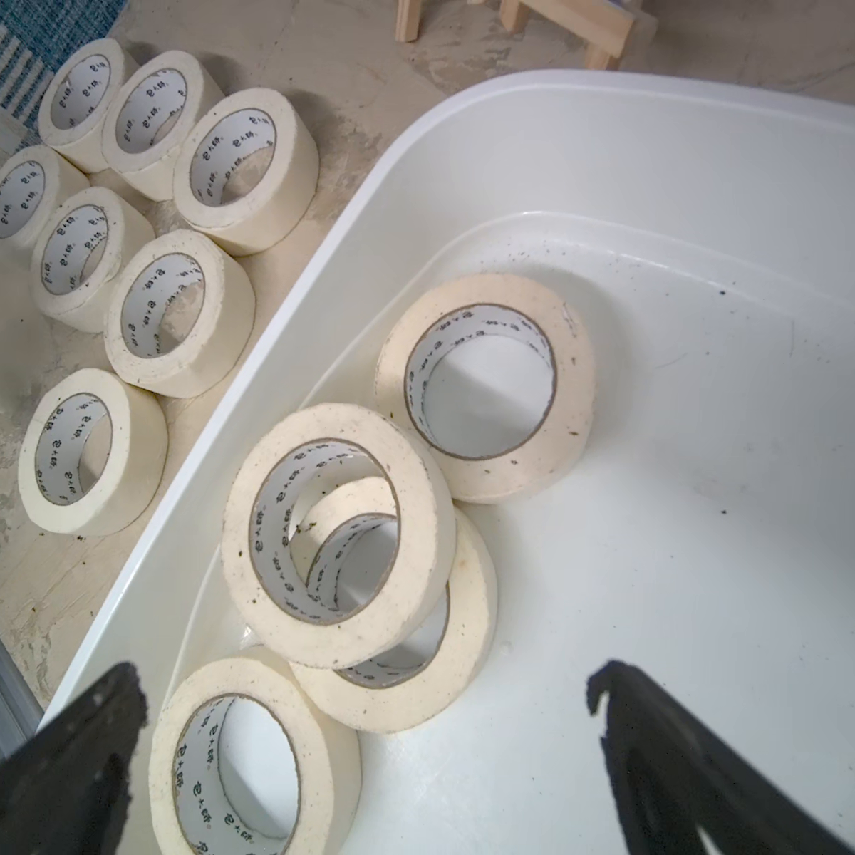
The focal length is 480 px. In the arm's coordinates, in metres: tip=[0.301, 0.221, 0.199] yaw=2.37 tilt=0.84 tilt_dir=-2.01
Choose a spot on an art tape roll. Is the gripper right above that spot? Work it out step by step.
Art tape roll: pixel (492, 304)
Going straight down, the gripper lands at: (482, 637)
Offset right in the picture ~ 0.017 m
Offset up in the picture ~ 0.160 m
Picture right, in the arm's axes = (cos(yaw), sin(yaw)) = (cos(2.37), sin(2.37)) = (-0.717, 0.697)
Picture up, in the arm's axes = (-sin(yaw), cos(yaw)) = (-0.697, -0.717)
Move = offset right * picture right + offset up * picture up = 0.017 * (-0.717, 0.697) + 0.160 * (-0.697, -0.717) = (-0.124, -0.103) m
New position = tip + move = (0.301, 0.221) + (-0.124, -0.103) = (0.177, 0.118) m
Length of the move = sqrt((-0.124)**2 + (-0.103)**2) = 0.161 m
Lined up (within 0.02 m)? 0.161 >= 0.02, so no
